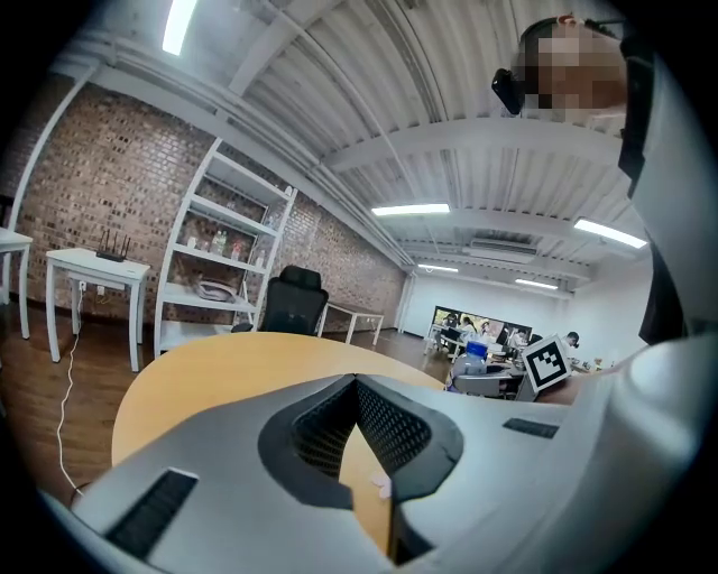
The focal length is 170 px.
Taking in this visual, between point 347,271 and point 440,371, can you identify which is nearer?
point 440,371

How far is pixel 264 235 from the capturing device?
6.337ft

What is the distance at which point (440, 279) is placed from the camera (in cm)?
519.2

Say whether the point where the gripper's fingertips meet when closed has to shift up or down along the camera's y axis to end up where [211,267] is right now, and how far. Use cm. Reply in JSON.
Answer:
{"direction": "up", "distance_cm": 26.7}

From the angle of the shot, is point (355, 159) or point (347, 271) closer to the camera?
point (355, 159)

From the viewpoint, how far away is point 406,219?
10.547 feet

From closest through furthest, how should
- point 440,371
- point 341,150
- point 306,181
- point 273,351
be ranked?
point 273,351, point 341,150, point 306,181, point 440,371

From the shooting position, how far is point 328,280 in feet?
10.222

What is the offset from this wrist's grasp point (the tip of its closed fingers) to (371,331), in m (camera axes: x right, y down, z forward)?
(0.428, 1.233, 4.641)

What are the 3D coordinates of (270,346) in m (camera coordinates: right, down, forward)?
(-0.332, 0.235, 0.598)

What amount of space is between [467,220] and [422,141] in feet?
5.488

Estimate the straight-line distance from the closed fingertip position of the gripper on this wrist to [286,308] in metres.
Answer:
1.257

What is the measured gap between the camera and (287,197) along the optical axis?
5.127ft

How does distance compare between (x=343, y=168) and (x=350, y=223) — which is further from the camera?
(x=350, y=223)

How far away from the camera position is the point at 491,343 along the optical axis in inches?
70.26

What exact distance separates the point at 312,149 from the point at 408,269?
4.492 metres

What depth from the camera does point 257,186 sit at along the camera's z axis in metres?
1.381

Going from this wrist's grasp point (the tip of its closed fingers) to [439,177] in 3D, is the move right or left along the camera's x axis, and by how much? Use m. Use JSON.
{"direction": "right", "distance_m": 1.145}

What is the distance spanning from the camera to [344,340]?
3.314 m

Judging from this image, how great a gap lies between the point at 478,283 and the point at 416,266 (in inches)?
79.59

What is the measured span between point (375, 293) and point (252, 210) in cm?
349.6

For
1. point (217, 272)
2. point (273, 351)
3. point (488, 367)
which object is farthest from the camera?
point (217, 272)

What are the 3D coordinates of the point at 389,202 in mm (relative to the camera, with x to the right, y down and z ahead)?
(635, -1615, 3028)

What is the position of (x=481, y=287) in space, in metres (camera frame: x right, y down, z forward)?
(3.813, 0.034, 4.501)

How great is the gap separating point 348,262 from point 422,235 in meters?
2.063

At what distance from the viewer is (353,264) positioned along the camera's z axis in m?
3.643

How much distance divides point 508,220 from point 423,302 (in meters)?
3.759
